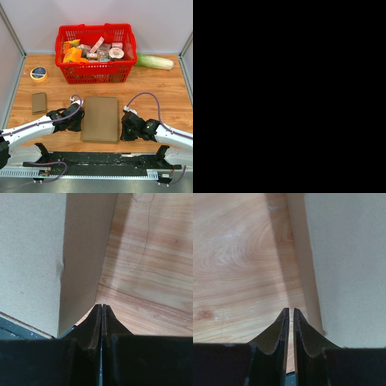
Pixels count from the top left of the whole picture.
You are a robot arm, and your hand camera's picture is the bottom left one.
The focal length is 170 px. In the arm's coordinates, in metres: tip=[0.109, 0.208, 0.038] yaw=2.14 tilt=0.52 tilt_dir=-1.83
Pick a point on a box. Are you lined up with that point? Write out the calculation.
Box: pixel (5, 245)
Spot straight below the gripper: (106, 293)
Gap right in the image ≈ -0.045 m
Gap up in the image ≈ 0.060 m
Image right, in the arm's axes = (cos(yaw), sin(yaw)) = (cos(2.14), sin(2.14)) = (-0.539, 0.842)
Image up, in the arm's axes = (-sin(yaw), cos(yaw)) = (-0.842, -0.539)
Move = gap right × image right + gap up × image up = -0.045 × (-0.539, 0.842) + 0.060 × (-0.842, -0.539) = (-0.026, -0.070) m
Target = tip + move = (0.109, 0.208) + (-0.026, -0.070) = (0.083, 0.138) m
Length of the move = √((-0.026)² + (-0.070)²) = 0.075 m
Lined up (within 0.02 m)? 0.075 ≥ 0.02, so no
